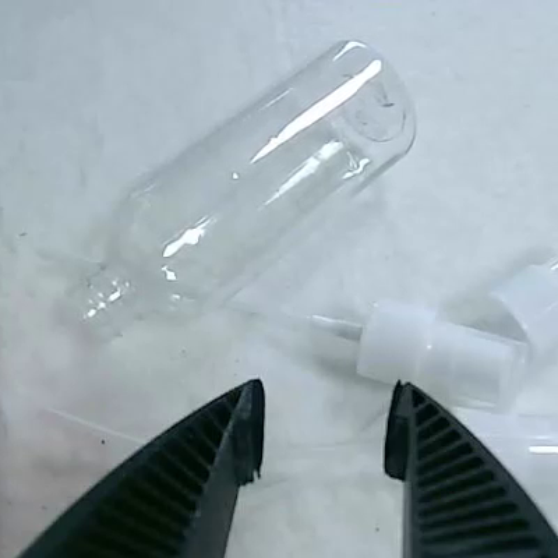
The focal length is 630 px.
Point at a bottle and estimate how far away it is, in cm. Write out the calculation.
Position in the image: (204, 223)
Endpoints: (75, 316), (402, 85)
Size in pixels = sqrt((402 - 75)^2 + (316 - 85)^2) = 400 px
Actual size: about 14.1 cm
Depth = focal length * actual size / size in pixels = 630 * 14.1 / 400 = 22.2 cm
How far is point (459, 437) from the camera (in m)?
0.117
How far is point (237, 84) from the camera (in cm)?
23.5
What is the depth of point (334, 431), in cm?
18.7
